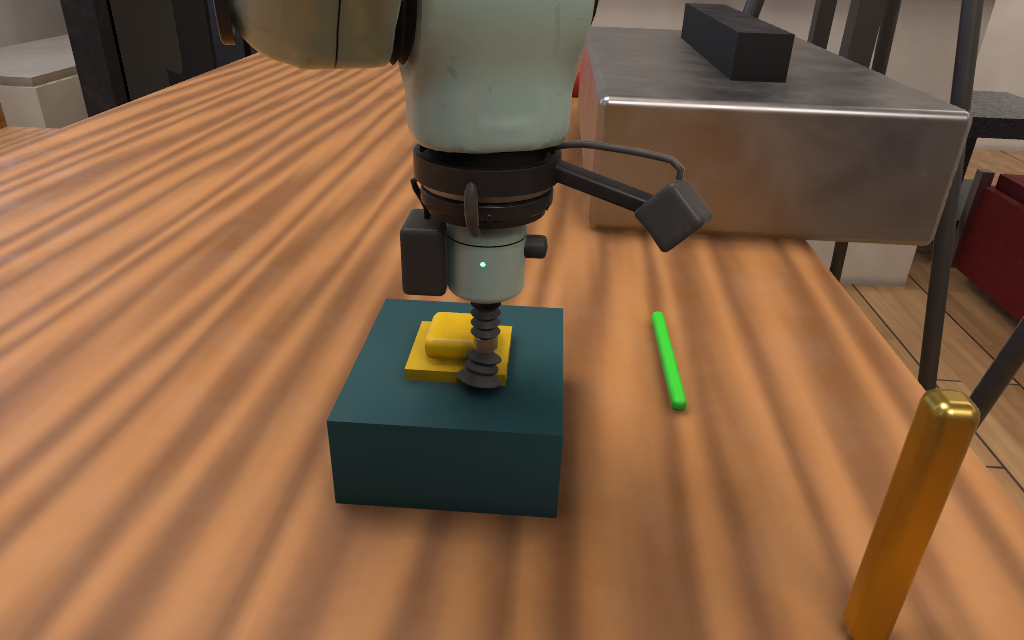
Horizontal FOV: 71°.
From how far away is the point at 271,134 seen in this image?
42.35 inches

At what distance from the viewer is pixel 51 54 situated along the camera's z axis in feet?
9.28

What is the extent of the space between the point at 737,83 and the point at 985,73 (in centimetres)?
433.3

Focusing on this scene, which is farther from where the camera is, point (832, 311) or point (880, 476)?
point (832, 311)

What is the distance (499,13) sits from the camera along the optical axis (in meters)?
0.28

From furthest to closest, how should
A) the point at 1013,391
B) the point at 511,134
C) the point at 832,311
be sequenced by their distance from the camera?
1. the point at 1013,391
2. the point at 832,311
3. the point at 511,134

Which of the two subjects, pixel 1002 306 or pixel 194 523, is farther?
pixel 1002 306

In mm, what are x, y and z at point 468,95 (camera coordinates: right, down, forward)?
(-18, -92, 295)

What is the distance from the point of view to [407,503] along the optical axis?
0.39 metres

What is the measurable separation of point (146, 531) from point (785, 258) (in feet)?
1.97

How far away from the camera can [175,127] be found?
1.09m

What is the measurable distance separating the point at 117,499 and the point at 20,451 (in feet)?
0.27

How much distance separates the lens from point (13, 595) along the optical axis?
0.33 metres

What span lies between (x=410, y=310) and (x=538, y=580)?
0.652 ft

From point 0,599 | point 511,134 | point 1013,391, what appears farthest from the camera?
point 1013,391

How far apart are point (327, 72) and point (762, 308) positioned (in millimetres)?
1230

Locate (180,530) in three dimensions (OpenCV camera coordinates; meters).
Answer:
(-0.170, 0.108, 0.370)

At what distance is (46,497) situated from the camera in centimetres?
38.8

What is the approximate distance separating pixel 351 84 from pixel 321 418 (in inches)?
44.60

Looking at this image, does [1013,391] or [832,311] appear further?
[1013,391]

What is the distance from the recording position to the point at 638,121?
707mm

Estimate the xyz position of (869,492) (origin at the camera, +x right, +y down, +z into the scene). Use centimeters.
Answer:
(20.5, 9.9, 41.3)

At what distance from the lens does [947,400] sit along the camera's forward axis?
0.27 m
